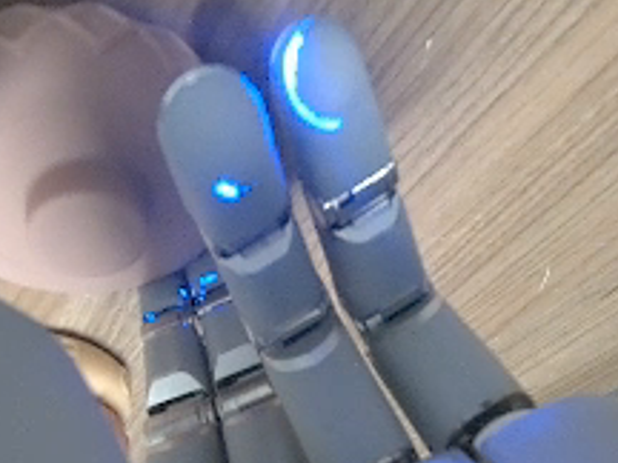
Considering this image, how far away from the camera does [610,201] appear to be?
0.776 feet

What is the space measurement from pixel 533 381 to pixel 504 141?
20.4 cm

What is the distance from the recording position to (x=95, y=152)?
124 mm

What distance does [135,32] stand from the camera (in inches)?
4.98

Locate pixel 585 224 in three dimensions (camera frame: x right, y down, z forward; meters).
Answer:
(0.098, 0.000, 0.243)

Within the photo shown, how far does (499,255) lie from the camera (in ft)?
0.805

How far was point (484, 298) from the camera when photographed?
26.8 cm

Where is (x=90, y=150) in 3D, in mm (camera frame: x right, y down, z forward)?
(-42, -14, 124)

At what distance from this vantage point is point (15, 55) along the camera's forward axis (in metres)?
0.118

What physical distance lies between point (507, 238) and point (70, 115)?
0.164 meters

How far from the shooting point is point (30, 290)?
0.186 m

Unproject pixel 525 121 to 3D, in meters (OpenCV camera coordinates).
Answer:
(0.059, -0.026, 0.193)

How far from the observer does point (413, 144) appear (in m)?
0.187

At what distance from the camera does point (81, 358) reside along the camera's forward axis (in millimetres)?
206
